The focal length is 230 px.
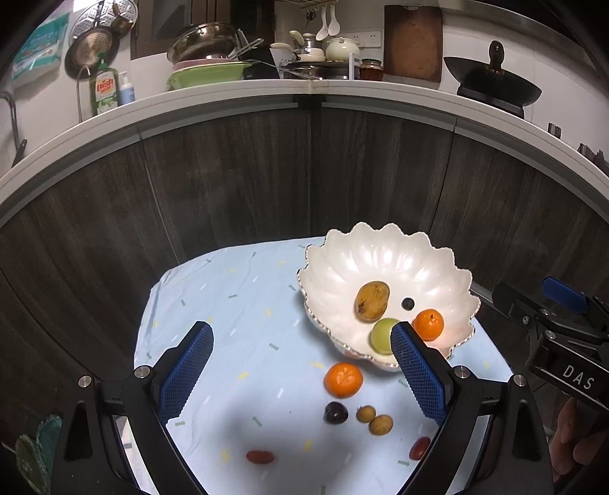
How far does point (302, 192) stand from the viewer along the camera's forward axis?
698mm

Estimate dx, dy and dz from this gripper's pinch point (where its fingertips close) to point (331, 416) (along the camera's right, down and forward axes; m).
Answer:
(0.034, 0.142, 0.088)

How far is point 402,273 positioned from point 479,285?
24.7cm

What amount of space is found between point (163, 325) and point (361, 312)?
31.1 cm

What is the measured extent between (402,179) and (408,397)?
1.447 feet

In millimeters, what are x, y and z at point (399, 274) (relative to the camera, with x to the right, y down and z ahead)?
(181, 29, 407)

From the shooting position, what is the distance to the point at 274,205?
63.9 cm

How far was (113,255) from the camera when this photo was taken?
1.175 feet

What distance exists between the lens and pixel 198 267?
0.43 metres

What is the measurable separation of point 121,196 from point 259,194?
34.3 centimetres

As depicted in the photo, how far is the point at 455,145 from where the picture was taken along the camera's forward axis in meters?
0.35

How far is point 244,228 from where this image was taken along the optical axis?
598 mm

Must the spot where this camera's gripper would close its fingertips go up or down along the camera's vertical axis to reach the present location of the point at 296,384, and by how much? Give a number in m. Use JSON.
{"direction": "down", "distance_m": 0.126}

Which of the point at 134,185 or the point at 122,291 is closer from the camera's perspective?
the point at 134,185

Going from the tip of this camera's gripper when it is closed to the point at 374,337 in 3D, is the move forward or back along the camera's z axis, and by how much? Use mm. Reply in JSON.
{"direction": "forward", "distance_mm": 151}

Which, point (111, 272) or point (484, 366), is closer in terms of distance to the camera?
point (484, 366)

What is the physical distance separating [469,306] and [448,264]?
0.319ft

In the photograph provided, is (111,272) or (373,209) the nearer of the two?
(111,272)

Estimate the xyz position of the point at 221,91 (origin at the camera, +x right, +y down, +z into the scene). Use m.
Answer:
(-0.156, -0.325, 0.351)

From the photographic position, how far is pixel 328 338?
0.32 metres

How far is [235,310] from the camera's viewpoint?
359 millimetres

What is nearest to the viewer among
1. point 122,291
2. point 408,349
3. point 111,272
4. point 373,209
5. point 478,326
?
point 408,349

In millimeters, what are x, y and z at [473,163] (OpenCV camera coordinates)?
(337, -185, 339)

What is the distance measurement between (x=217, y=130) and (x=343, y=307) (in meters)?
0.42

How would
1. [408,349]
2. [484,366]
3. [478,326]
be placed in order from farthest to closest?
1. [478,326]
2. [484,366]
3. [408,349]

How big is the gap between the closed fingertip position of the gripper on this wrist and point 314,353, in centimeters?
20.0

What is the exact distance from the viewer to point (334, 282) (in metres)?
0.39
